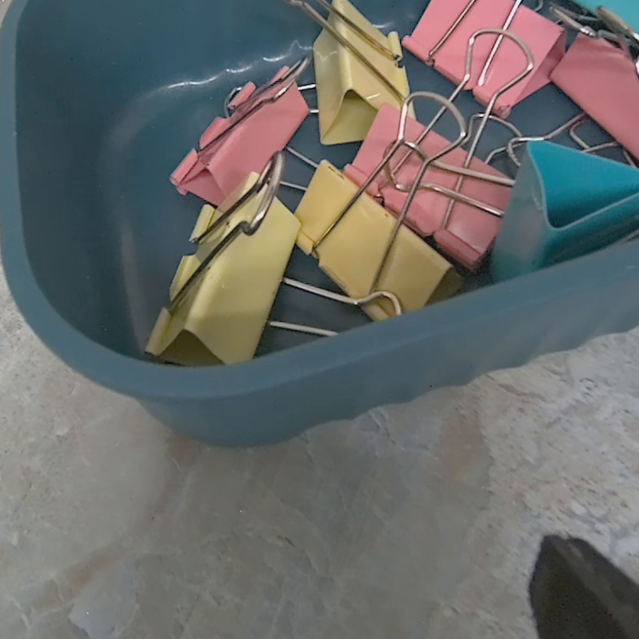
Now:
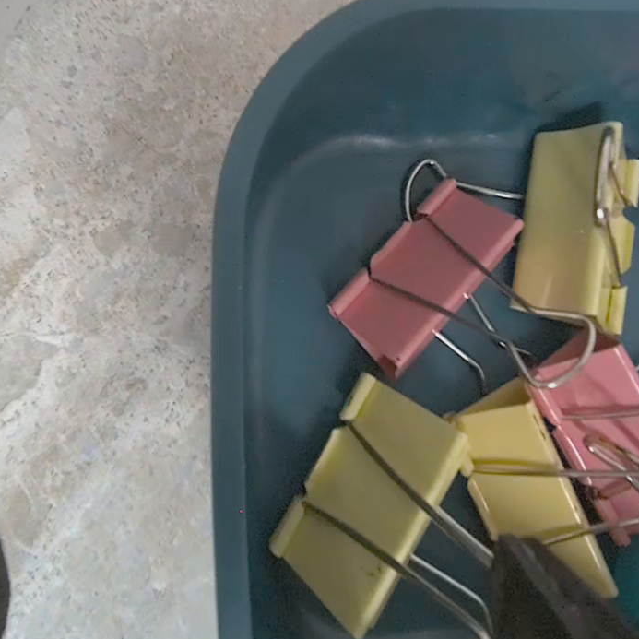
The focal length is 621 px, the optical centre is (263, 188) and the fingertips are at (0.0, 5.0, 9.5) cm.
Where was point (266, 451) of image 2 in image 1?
[138, 288]
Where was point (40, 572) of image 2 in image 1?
out of view
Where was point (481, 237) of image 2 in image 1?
[286, 110]
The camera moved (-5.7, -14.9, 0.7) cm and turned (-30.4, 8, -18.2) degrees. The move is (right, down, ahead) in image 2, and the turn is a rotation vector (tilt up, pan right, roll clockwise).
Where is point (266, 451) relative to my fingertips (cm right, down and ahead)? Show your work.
In image 1: (138, 288)
Lens distortion: small
With the camera's turn undone = (138, 288) rotated by (30.4, -8, 18.2) degrees = (59, -119)
Disparity in y = -119 - 451 = -570 px
Pixels from centre = -119 - 188 = -307 px
Depth = (focal length · move down - pixels from centre · move ahead) / disparity = (621 · (-14.9) - (-307) · 0.7) / (-570) = (-9252.9 - (-214.9)) / (-570) = -9038 / (-570) = 15.9 cm
Right of the camera ≈ 0.1 cm
Down from the camera ≈ 6.3 cm
Offset = (right, down, depth) - fingertips = (0.1, 6.3, 15.9) - (0.0, 5.0, 9.5) = (0.1, 1.3, 6.4) cm
Between the fingers? no
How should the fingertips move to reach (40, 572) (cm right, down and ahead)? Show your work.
In image 1: out of view, so can't triangulate
Estimated depth ≈ 15.6 cm
Right of the camera ≈ -5.6 cm
Down from the camera ≈ 9.0 cm
Offset = (right, down, depth) - fingertips = (-5.6, 9.0, 15.6) - (0.0, 5.0, 9.5) = (-5.6, 4.0, 6.1) cm
Between the fingers? no
